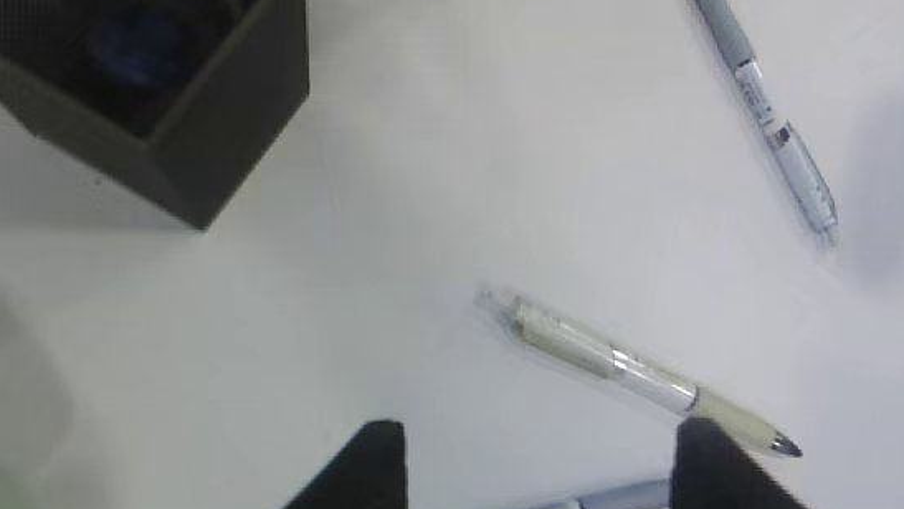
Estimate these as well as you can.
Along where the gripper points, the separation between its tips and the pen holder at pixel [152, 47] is 0.196 m.
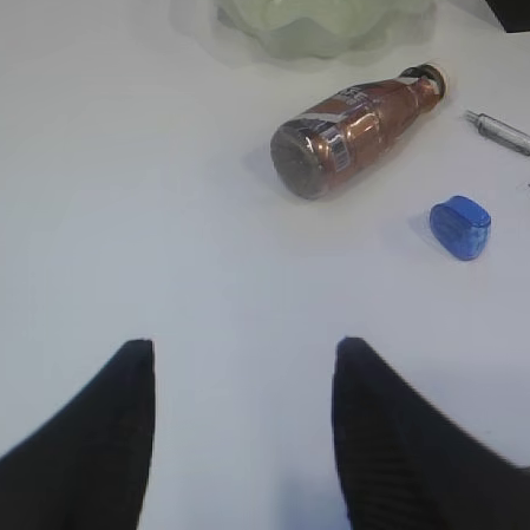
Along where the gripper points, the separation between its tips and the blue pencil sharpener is 0.256 m.
